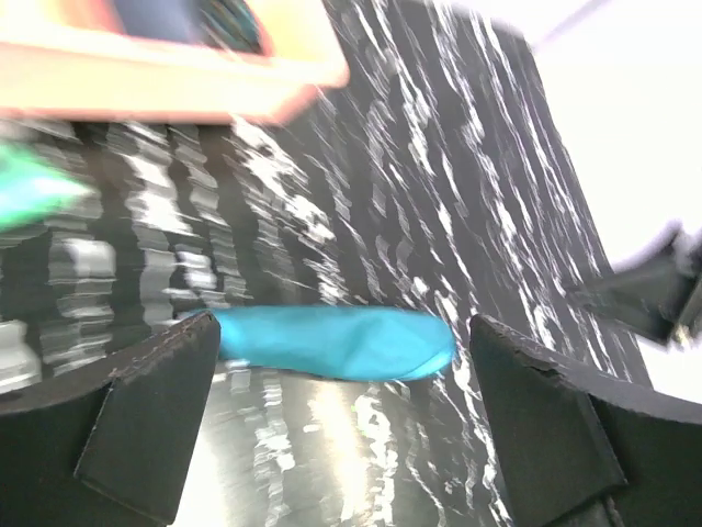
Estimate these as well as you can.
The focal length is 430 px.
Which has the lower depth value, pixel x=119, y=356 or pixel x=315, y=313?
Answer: Pixel x=119, y=356 is closer.
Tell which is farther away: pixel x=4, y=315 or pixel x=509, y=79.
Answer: Looks like pixel x=509, y=79.
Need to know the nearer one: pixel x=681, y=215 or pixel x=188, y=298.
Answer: The nearer one is pixel x=188, y=298.
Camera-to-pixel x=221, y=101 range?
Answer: It's about 33.9 cm away.
